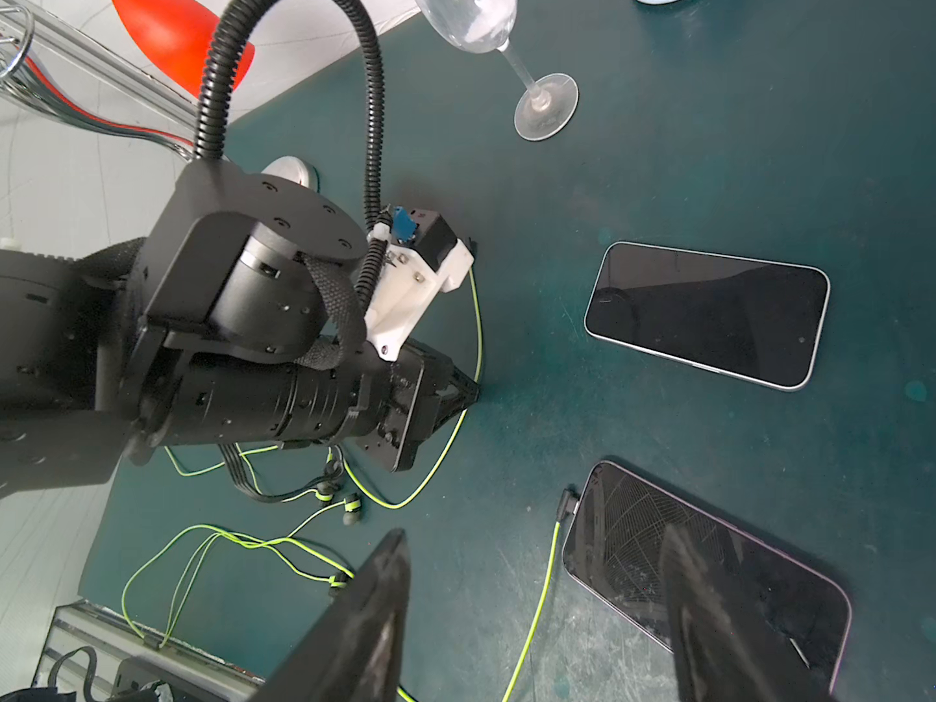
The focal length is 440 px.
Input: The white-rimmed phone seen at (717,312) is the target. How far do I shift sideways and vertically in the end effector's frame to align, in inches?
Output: Go 4.8 inches right and 1.6 inches down.
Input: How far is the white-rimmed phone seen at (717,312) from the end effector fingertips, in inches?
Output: The gap is 9.1 inches.
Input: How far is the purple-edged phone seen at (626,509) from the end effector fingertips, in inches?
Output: The gap is 7.9 inches.
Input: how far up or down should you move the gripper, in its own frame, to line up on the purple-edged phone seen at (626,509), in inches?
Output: Go 5.5 inches down.
